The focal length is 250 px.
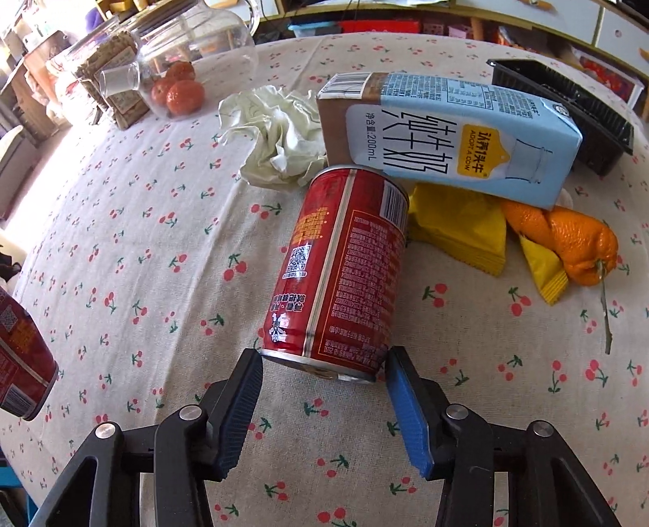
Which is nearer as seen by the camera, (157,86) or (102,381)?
(102,381)

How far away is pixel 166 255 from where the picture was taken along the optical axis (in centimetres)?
18.3

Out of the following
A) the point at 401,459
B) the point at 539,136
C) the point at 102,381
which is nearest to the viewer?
the point at 539,136

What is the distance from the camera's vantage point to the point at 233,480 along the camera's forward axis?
0.114 meters

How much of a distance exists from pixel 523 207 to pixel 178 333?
0.206m

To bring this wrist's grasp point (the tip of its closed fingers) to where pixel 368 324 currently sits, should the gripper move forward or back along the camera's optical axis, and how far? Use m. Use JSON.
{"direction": "back", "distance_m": 0.027}

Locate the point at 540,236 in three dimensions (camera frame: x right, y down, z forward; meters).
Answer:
(0.111, -0.018, 0.110)

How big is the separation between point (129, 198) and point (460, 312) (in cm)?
29.8

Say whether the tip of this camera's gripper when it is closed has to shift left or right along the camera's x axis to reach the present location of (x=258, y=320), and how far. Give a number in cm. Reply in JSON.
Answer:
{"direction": "left", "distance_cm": 3.6}

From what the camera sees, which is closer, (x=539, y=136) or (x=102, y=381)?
(x=539, y=136)

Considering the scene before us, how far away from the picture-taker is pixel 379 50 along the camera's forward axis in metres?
0.270

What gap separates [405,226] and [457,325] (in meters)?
0.058

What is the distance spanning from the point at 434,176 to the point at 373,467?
0.458 feet

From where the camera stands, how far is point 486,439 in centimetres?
6.1

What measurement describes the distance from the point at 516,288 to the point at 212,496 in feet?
0.675

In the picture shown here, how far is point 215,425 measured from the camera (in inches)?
2.93

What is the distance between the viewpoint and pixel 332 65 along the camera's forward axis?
0.262 m

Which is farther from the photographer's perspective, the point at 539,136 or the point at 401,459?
the point at 401,459

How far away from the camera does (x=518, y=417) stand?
0.336ft

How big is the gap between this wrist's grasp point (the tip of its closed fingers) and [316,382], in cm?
1.9

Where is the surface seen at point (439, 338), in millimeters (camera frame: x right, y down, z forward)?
(60, 34, 130)

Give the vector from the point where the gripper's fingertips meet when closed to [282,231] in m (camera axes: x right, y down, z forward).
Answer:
(-0.025, -0.062, 0.045)

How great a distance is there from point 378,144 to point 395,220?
0.035 m

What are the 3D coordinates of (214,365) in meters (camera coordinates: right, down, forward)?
(-0.059, 0.053, 0.144)

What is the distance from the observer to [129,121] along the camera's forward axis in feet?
0.916

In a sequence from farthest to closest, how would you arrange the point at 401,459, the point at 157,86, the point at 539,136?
the point at 157,86, the point at 401,459, the point at 539,136

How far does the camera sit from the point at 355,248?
108 mm
